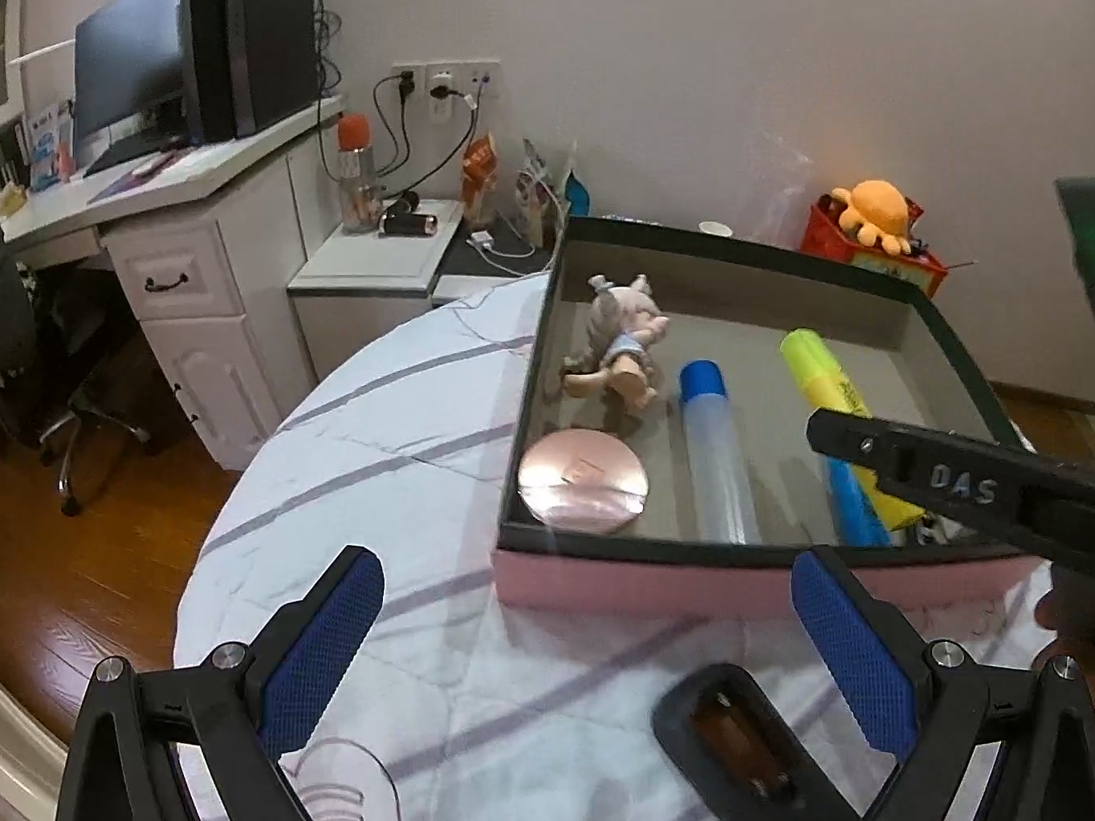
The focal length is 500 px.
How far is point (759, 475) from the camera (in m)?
0.24
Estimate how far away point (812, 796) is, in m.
0.12
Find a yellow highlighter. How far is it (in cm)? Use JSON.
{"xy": [823, 380], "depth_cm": 19.2}
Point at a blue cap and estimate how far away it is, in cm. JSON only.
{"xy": [703, 382], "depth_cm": 24.8}
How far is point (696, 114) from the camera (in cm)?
92.5
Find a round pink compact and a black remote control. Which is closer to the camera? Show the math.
Round pink compact: pixel (584, 481), depth ≈ 16.8 cm
Black remote control: pixel (746, 753), depth ≈ 13.9 cm
Comparison: 13.9 < 16.8
Closer to the camera: black remote control
